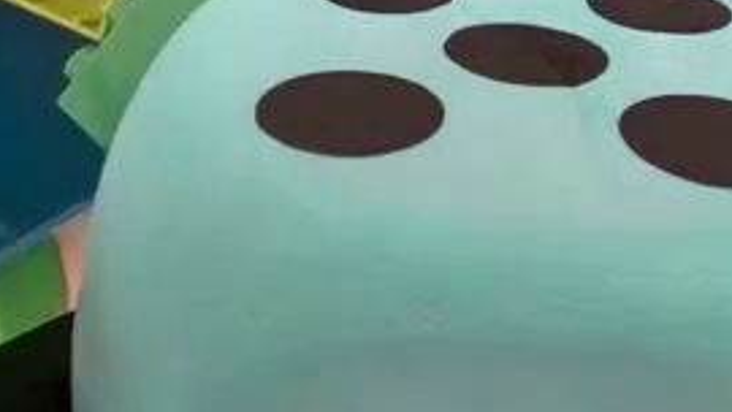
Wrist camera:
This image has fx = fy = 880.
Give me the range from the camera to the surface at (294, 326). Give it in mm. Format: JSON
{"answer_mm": 69}
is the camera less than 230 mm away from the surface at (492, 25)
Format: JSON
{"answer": true}
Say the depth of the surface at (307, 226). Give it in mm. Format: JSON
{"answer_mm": 71}
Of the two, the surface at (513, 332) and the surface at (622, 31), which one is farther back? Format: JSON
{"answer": "surface at (622, 31)"}
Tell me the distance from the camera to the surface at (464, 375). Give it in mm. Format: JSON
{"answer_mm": 69}
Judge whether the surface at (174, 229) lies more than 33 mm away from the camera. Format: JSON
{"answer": true}
